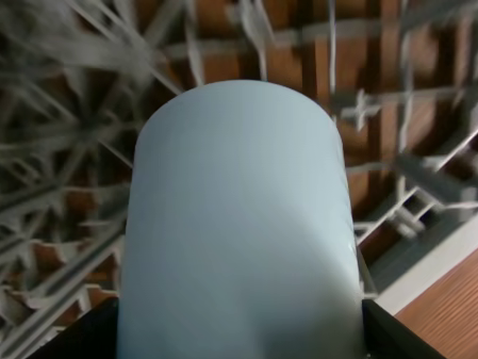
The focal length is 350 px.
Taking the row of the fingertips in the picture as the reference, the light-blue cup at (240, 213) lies above it.
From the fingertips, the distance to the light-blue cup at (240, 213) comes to 3.3 centimetres.
